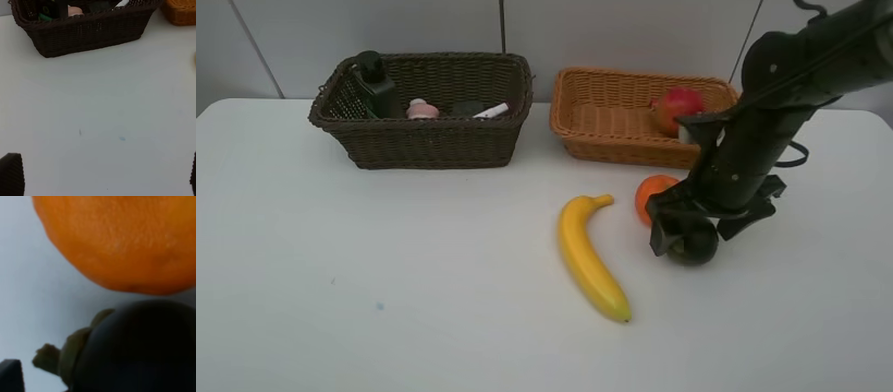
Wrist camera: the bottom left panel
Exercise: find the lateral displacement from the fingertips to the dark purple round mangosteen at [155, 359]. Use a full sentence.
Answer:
Measured sideways from the fingers, the position of the dark purple round mangosteen at [155, 359] is 0.3 centimetres to the right.
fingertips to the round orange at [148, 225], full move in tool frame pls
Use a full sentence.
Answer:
I can touch the round orange at [148, 225] with my fingertips by moving 0.0 centimetres to the right, 5.9 centimetres up and 1.1 centimetres back.
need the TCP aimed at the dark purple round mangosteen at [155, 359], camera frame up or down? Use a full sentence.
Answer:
In the camera picture, the jaws need to travel toward the dark purple round mangosteen at [155, 359] by going up.
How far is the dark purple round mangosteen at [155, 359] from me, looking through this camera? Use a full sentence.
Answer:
From where the picture was taken, the dark purple round mangosteen at [155, 359] is about 9.5 centimetres away.
